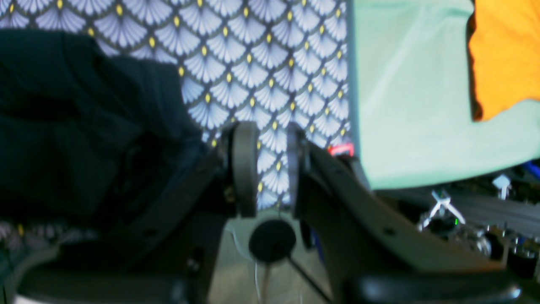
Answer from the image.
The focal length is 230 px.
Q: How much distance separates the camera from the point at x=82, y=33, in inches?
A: Estimated at 6.4 inches.
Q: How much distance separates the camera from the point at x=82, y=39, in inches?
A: Estimated at 5.8 inches.
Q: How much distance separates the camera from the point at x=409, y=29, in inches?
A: Estimated at 10.7 inches.
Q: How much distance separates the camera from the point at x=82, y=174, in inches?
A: Estimated at 5.7 inches.
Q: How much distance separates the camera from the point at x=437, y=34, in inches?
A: Estimated at 11.8 inches.
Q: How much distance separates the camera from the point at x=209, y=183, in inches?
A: Estimated at 3.2 inches.
